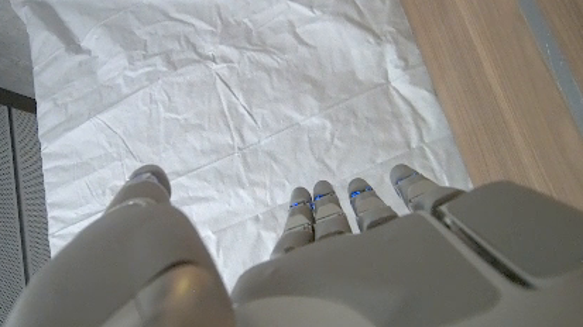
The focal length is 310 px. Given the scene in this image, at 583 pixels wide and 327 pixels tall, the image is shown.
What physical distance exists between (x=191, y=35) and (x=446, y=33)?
480mm

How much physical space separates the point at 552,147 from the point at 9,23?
60.14 inches

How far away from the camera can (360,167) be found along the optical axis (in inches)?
21.61

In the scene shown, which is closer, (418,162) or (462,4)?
(462,4)

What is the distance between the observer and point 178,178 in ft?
1.996

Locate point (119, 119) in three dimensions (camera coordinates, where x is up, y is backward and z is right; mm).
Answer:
(90, -653, -379)

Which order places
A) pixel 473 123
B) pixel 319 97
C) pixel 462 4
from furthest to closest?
pixel 319 97 → pixel 473 123 → pixel 462 4

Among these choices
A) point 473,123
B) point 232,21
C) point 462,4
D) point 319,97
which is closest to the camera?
point 462,4

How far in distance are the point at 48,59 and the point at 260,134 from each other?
586 millimetres

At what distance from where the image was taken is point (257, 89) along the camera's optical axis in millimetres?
601

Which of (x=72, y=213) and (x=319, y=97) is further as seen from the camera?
(x=72, y=213)

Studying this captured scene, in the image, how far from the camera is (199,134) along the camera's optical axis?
61.3 centimetres

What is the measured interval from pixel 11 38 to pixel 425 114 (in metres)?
1.463

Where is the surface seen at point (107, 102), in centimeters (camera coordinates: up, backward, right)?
(12.7, -66.6, -41.3)

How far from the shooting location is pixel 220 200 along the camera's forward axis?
1.917 ft

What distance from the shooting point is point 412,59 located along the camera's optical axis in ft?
1.809

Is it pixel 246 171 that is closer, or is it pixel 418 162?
pixel 418 162

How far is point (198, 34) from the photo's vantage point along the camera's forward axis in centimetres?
64.5

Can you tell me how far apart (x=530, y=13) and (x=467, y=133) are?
213mm

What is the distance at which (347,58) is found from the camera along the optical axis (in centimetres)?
57.5

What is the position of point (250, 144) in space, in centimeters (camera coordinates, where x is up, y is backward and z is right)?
(3.4, -58.9, -8.0)

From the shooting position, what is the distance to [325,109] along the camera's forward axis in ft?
1.874

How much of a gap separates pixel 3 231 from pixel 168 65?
3.866 ft
